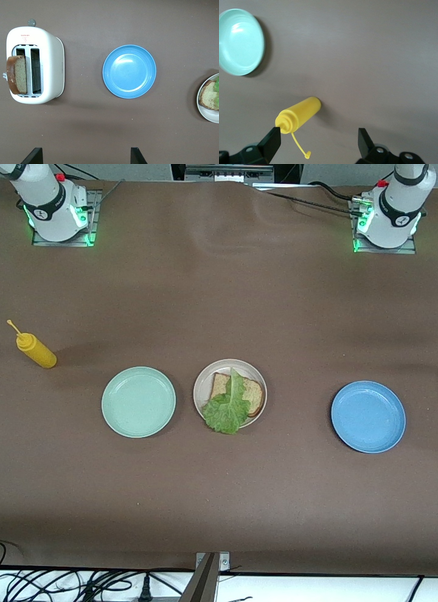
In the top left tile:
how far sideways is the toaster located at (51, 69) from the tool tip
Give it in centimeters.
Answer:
12.1 cm to the left
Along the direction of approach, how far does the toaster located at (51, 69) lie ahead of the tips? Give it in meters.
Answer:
0.277 m
